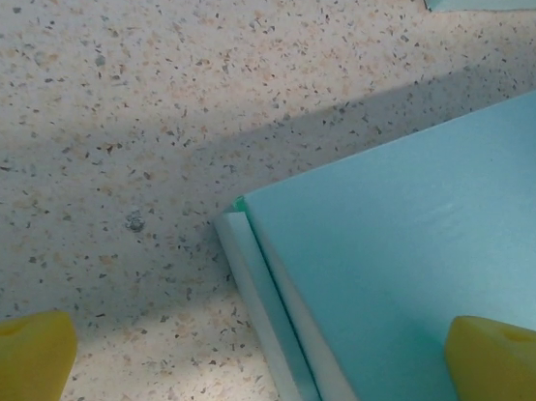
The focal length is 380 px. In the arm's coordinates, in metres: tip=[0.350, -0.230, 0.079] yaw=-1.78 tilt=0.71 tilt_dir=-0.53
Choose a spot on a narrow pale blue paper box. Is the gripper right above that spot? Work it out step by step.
Narrow pale blue paper box: pixel (435, 225)
Spot straight below the gripper: (218, 308)
Error right in the image ≈ 0.062 m
Error up in the image ≈ 0.030 m
Image right, in the arm's axes = (cos(yaw), sin(yaw)) = (cos(-1.78), sin(-1.78)) = (-0.208, -0.978)
Image up, in the arm's axes = (-sin(yaw), cos(yaw)) = (0.978, -0.208)
Move = error right × image right + error up × image up = 0.062 × (-0.208, -0.978) + 0.030 × (0.978, -0.208) = (0.016, -0.067) m
New position = tip + move = (0.350, -0.230) + (0.016, -0.067) = (0.366, -0.297) m
Distance to move = √(0.016² + (-0.067)²) = 0.069 m
Lined up (within 0.02 m)? 0.069 ≥ 0.02, so no
